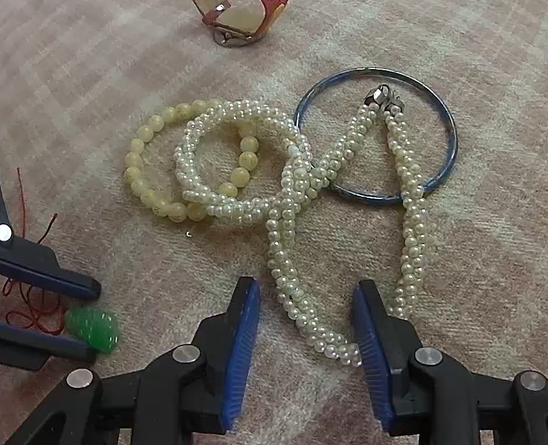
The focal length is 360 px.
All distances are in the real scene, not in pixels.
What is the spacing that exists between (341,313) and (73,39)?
25.6cm

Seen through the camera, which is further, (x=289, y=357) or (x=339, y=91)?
(x=339, y=91)

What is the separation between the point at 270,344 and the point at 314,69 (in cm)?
12.5

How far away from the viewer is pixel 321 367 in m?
0.113

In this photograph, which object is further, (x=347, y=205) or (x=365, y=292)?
(x=347, y=205)

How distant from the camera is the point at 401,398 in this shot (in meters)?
0.071

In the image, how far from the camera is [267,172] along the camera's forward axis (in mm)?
143

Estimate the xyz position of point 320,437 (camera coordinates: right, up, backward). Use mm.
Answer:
(14, -73, -104)

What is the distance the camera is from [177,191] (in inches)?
5.79

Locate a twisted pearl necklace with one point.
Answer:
[282, 256]

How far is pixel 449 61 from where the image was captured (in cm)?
15.2

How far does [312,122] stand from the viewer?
149 mm

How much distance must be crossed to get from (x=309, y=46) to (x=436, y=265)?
0.407 ft

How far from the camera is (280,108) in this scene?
15.3cm

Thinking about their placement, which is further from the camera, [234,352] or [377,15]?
[377,15]

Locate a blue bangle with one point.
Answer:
[444, 140]

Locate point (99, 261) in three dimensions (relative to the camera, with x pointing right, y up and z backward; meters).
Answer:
(-0.075, -0.018, -0.140)

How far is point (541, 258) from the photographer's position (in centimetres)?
11.0

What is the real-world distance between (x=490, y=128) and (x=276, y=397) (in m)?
0.141
